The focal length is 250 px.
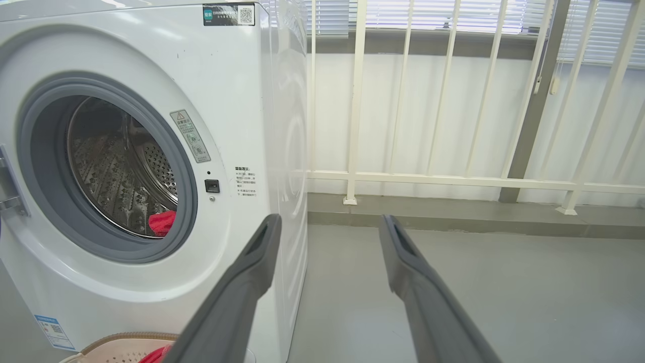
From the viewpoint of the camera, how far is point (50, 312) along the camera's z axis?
49.8cm

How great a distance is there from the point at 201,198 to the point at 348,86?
0.891 meters

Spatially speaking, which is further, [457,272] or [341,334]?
[457,272]

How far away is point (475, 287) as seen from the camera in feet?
2.587

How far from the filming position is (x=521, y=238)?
1046 millimetres

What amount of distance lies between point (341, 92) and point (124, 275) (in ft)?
3.244

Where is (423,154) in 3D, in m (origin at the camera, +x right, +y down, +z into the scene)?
(0.507, -0.123, 1.198)

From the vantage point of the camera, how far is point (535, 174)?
1.190m

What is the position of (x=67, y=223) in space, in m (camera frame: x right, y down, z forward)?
(-0.471, 0.082, 0.440)

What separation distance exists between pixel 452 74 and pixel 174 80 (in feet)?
3.763

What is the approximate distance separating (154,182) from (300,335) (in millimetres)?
628

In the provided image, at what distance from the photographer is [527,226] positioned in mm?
1078

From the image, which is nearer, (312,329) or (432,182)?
(312,329)

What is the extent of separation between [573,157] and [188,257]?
1.628 m

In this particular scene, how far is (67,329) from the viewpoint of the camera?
0.511m

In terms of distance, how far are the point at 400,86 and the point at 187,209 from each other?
100.2cm

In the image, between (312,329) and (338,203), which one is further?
(338,203)

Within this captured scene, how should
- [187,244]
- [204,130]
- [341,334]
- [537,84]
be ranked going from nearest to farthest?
[204,130], [187,244], [341,334], [537,84]

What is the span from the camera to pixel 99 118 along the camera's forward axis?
0.585 meters

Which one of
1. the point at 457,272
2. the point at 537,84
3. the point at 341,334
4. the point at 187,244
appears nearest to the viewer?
the point at 187,244

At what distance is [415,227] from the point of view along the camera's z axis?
113.6cm

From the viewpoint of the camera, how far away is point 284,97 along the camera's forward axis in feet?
1.419

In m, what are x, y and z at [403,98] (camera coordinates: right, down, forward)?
(0.385, -0.372, 1.122)
